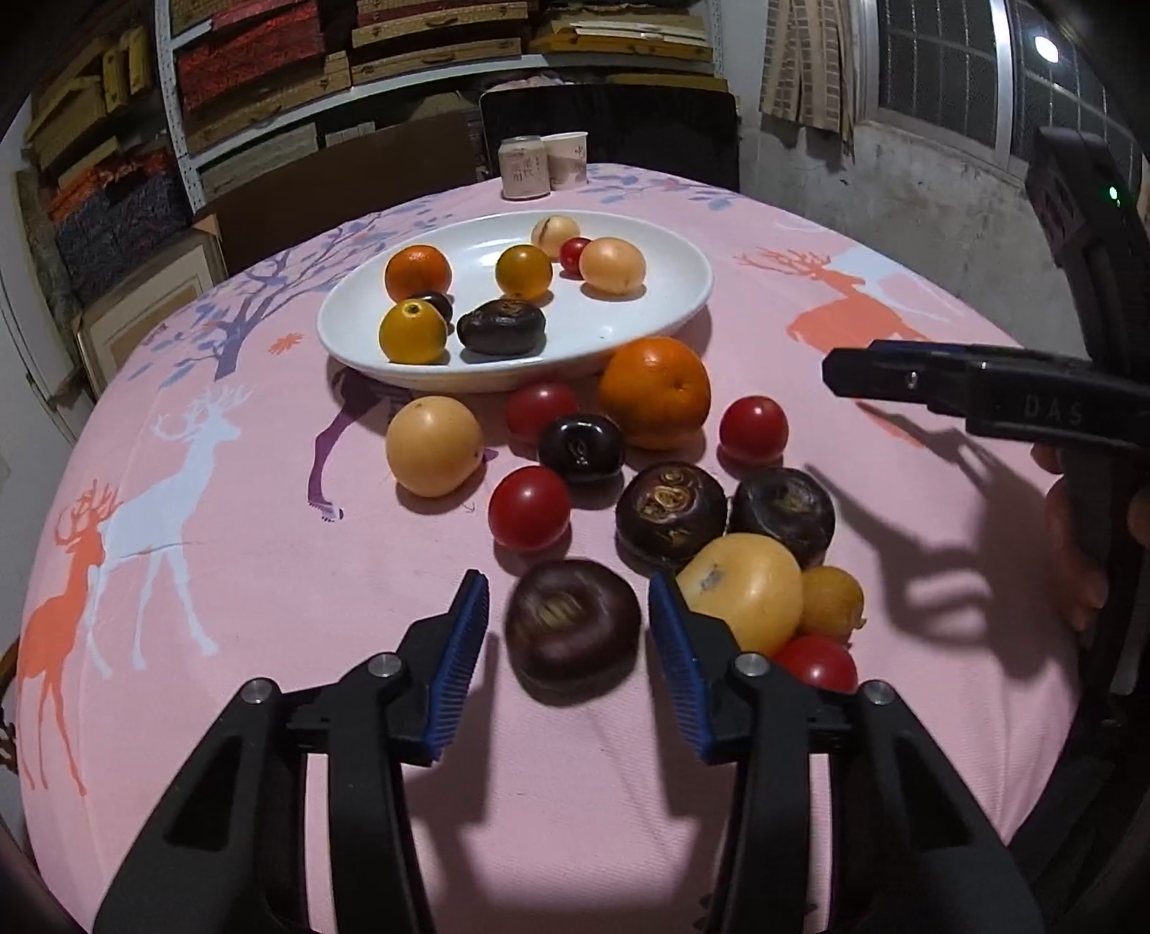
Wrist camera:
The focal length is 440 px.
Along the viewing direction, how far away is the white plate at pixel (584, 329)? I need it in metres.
0.247
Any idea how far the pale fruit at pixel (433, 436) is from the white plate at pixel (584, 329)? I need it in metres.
0.125
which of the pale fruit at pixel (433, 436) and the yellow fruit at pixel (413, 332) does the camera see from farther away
yellow fruit
